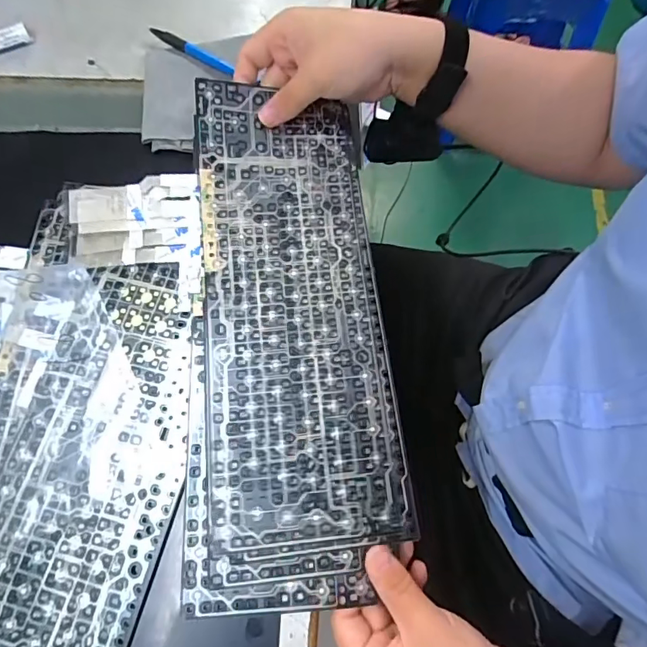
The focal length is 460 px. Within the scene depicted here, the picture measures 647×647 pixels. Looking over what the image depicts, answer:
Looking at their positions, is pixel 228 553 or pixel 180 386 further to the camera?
pixel 180 386

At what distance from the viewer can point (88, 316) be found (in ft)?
1.138

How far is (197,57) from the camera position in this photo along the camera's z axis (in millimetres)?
433

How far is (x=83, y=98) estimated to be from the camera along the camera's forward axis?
1.423 feet

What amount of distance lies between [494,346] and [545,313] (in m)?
0.109

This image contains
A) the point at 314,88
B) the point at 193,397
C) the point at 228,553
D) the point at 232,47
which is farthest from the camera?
the point at 232,47

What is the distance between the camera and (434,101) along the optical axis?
0.378 metres

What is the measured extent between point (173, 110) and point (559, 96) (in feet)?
1.069

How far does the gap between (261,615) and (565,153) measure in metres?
0.432

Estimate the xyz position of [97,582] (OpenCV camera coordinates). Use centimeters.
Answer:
(-14.0, 16.0, 28.6)

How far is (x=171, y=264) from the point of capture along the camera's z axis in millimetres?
359

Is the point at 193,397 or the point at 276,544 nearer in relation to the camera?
the point at 276,544

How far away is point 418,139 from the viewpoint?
1.312 feet

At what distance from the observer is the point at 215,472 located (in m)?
0.307

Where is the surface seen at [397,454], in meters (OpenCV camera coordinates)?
(0.050, 0.089, 0.313)

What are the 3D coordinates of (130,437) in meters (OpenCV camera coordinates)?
(-0.131, 0.078, 0.316)

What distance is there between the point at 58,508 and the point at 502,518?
39.2cm

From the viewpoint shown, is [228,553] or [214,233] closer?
[228,553]

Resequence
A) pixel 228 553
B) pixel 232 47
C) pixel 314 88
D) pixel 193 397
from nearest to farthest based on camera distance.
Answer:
pixel 228 553 < pixel 193 397 < pixel 314 88 < pixel 232 47

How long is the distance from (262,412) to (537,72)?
0.339 meters

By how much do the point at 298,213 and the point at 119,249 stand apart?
5.54 inches

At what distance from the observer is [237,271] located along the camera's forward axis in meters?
0.356

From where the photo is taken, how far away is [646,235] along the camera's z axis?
0.926 feet
